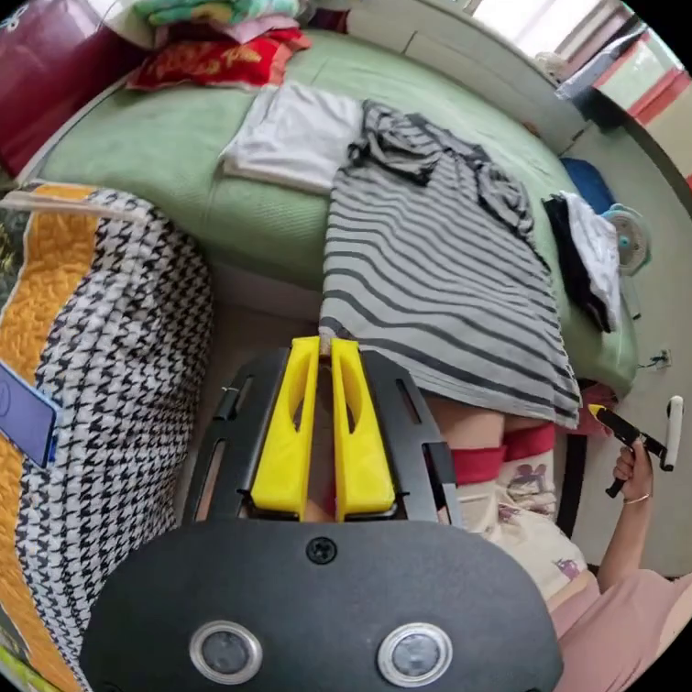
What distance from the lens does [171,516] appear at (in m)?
0.435

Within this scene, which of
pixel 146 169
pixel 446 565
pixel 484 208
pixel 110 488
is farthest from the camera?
pixel 484 208

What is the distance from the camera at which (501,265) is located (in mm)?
461

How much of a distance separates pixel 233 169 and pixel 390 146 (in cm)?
32.2

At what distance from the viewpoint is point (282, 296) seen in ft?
1.735

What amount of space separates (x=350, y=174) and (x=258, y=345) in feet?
1.618

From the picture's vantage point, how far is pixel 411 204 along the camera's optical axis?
0.430m

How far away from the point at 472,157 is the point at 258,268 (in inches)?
25.78

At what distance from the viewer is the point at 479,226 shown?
1.575 feet

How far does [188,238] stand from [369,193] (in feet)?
1.038

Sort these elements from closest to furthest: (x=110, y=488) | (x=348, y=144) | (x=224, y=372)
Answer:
(x=110, y=488) → (x=348, y=144) → (x=224, y=372)

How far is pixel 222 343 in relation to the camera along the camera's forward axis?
2.193ft

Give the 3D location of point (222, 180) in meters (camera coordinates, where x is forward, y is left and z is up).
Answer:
(0.319, 0.182, 0.255)

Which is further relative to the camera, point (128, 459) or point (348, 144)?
point (348, 144)

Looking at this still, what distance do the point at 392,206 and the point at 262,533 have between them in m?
0.474

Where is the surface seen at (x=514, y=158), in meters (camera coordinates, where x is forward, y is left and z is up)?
(0.714, -0.653, 0.712)

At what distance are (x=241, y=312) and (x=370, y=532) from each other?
729 mm

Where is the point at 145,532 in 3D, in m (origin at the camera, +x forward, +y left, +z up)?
(0.294, 0.352, -0.333)

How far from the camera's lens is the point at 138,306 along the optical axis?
0.303m

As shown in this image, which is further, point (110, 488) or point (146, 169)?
point (146, 169)

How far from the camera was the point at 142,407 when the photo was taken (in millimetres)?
312

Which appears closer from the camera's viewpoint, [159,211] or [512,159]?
[159,211]

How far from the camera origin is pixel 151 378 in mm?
339
